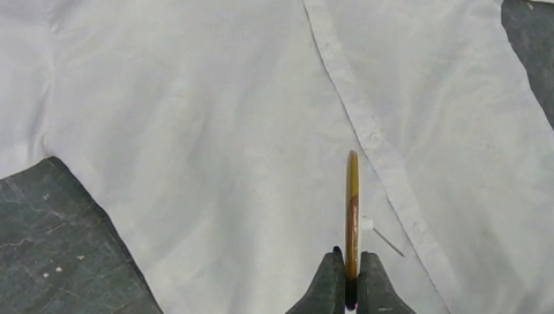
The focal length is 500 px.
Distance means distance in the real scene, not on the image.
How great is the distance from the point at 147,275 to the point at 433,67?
0.318 m

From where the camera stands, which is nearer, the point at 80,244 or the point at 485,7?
the point at 80,244

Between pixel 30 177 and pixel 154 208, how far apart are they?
0.073 m

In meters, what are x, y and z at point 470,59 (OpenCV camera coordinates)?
(0.200, -0.101, 0.500)

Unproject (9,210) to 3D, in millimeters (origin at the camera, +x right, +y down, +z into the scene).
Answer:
(-156, 33, 321)

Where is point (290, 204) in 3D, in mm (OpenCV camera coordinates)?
(11, 37, 387)

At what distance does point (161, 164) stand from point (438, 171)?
24.4 centimetres

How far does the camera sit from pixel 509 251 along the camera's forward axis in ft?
1.499

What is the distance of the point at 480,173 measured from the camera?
1.536ft

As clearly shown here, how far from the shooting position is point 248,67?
40.0 centimetres

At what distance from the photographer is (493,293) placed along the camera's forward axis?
1.431ft

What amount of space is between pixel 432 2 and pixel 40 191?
1.259ft

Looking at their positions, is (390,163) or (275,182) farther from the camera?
(390,163)

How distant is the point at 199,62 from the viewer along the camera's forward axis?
38.3 cm

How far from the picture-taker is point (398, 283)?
401 millimetres

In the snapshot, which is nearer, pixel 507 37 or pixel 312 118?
pixel 312 118

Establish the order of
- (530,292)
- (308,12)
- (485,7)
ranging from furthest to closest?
(485,7) > (530,292) > (308,12)

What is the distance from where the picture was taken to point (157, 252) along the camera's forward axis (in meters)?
0.340

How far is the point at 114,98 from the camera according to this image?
1.143 ft

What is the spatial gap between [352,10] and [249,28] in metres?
0.100

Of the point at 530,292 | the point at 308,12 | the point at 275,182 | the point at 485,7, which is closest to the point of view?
the point at 275,182

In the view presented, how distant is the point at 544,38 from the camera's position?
0.563m

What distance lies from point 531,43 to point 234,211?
1.344 ft
